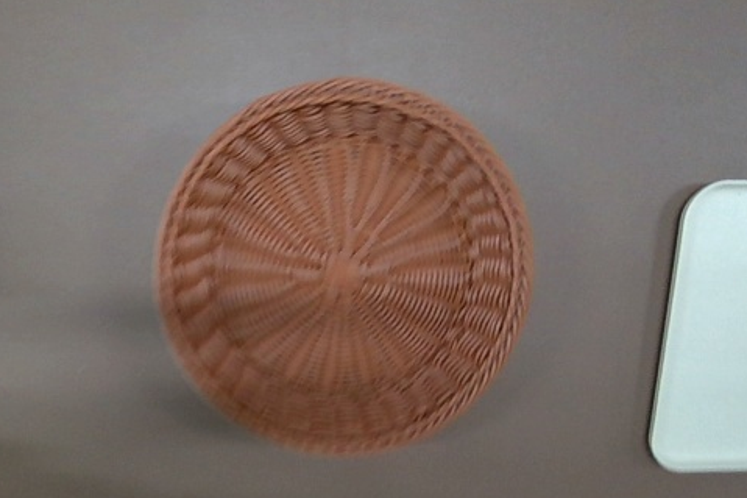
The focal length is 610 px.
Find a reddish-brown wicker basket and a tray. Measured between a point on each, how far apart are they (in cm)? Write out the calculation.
Reddish-brown wicker basket: pixel (345, 263), depth ~ 50.9 cm
Tray: pixel (738, 328), depth ~ 54.1 cm
Gap across the image ~ 36.0 cm
Depth gap = 54.1 - 50.9 = 3.2 cm
Distance = sqrt(gap across the image**2 + depth gap**2) = sqrt(36.0**2 + 3.2**2) = 36.1 cm
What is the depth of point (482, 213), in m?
0.48
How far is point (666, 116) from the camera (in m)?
0.50
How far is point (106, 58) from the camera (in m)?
0.47
